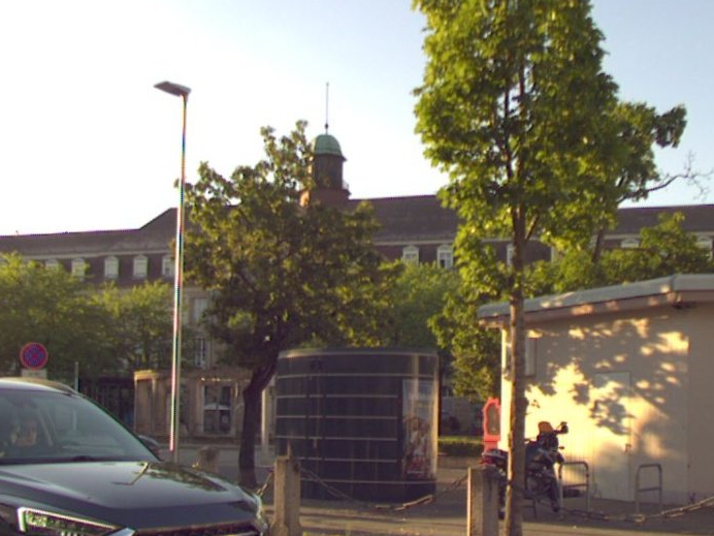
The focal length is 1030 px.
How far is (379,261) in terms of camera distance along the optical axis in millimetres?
23036

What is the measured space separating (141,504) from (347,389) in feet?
42.8

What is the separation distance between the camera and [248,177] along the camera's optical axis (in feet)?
76.1

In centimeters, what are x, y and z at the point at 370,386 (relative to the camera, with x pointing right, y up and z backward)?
(25, -202, -1791)

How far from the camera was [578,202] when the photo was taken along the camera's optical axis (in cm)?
1176

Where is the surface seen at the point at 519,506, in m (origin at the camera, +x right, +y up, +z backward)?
(1.80, -2.56, -11.25)

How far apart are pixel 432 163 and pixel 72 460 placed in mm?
6428

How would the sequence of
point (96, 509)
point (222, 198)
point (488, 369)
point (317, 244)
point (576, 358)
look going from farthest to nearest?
point (488, 369) > point (317, 244) > point (222, 198) > point (576, 358) > point (96, 509)

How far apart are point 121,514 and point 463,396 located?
35960 millimetres

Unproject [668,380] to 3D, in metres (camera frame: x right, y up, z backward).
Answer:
(5.67, -2.02, -18.88)

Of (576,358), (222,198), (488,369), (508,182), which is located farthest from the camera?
(488,369)

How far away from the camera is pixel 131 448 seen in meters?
6.39

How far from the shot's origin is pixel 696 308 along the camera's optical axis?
1856 cm

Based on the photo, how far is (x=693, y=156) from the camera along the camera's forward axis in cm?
2630

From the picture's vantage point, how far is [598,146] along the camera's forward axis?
39.3 feet

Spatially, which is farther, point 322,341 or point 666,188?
point 666,188

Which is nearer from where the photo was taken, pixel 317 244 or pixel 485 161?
pixel 485 161

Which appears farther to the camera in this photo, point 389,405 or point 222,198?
point 222,198

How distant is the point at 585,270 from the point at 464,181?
59.1 feet

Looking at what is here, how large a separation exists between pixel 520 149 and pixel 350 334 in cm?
1405

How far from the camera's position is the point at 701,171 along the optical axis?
26222 mm

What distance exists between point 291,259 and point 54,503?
17.7m

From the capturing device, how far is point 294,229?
838 inches
